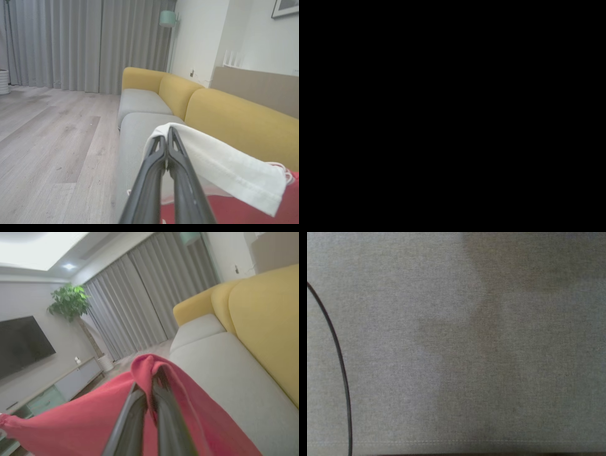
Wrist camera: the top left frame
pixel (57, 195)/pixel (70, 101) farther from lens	Pixel (70, 101).
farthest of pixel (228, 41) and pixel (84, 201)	Pixel (228, 41).
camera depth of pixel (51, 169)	1.104 m.
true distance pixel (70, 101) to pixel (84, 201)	2.074 m.
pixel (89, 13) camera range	2.966 m.
